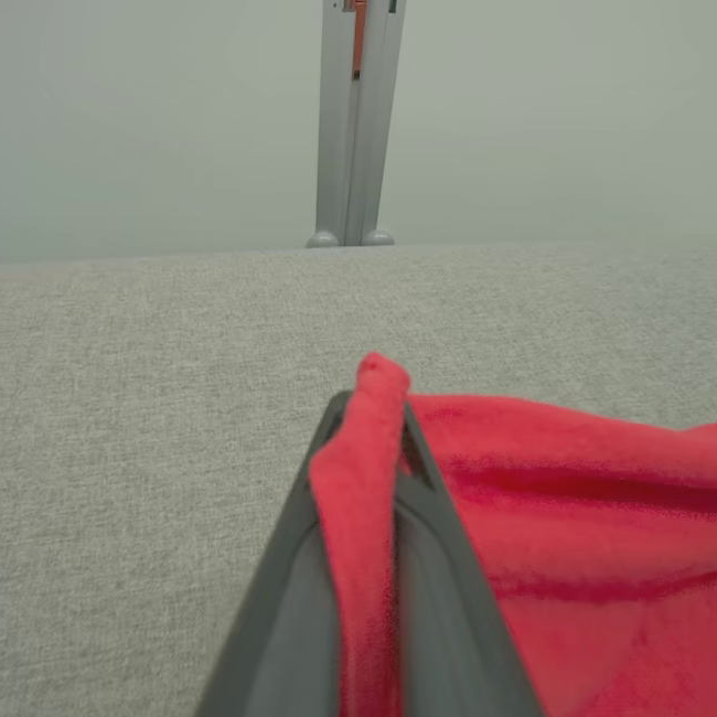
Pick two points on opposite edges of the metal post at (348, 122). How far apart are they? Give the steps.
Physical size ≈ 7.8 cm
Opposite edges: (318, 121), (389, 125)
Size in the image = √((389 − 318)² + (125 − 121)²) = 71 px
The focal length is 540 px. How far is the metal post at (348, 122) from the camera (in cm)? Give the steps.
Distance = focal length × physical size / size in the image = 540 × 7.8 / 71 = 59.3 cm
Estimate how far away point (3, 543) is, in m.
0.16
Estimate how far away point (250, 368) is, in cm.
22.9
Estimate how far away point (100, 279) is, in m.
0.29
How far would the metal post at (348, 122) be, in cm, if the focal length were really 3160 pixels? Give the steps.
Distance = focal length × physical size / size in the image = 3160 × 7.8 / 71 = 347.2 cm
